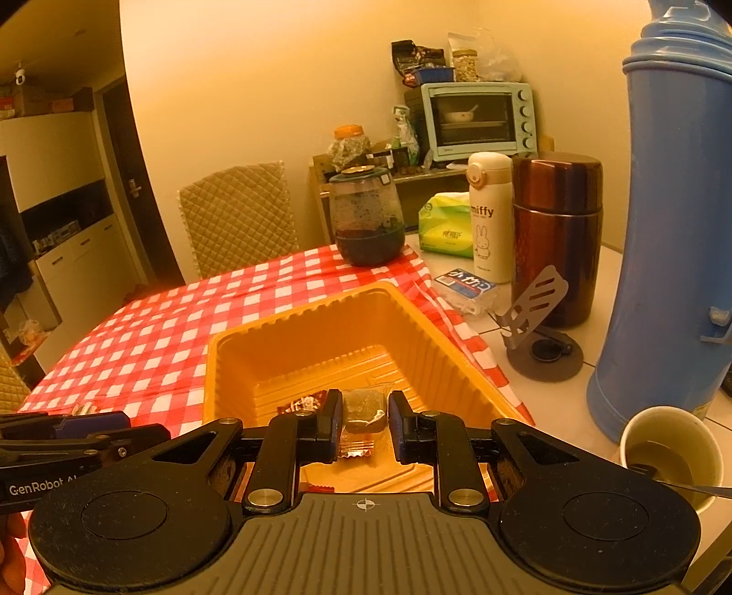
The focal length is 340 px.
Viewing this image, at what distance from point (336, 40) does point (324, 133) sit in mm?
436

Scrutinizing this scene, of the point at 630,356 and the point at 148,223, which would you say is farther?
the point at 148,223

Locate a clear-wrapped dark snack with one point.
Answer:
[364,408]

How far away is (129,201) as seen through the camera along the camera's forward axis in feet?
8.501

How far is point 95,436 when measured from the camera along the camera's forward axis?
0.415ft

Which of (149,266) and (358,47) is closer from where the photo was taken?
(358,47)

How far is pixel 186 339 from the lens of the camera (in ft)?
1.619

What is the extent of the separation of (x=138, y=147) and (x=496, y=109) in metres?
3.014

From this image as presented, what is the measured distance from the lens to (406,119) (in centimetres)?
115.1

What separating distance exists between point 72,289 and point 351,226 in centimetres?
249.0

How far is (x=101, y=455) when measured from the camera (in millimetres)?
115

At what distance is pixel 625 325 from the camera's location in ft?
0.685

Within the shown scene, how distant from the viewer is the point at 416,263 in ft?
1.859

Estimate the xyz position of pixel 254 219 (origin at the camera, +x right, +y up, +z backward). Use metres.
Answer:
(-0.412, 0.364, -1.197)

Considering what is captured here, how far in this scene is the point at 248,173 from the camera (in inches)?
44.52

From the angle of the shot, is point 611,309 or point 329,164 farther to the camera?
point 329,164

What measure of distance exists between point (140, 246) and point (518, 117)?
10.724 feet

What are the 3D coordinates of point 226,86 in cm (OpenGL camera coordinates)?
(-58.1, 96.3, -111.1)
